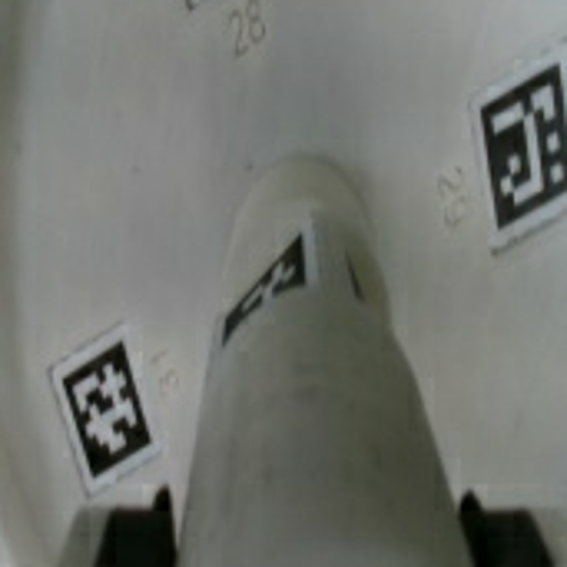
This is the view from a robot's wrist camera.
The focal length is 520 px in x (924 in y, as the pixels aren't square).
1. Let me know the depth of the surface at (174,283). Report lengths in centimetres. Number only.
14.9
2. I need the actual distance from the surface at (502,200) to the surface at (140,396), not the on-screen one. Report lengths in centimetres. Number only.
10.7
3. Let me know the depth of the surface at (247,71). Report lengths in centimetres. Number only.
13.7
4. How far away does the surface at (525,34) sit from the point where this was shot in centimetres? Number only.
13.2
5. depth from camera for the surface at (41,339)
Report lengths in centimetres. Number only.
15.4
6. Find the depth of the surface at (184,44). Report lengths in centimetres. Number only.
13.7
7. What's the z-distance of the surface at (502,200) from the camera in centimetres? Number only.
14.0
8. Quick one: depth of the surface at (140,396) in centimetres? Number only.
15.6
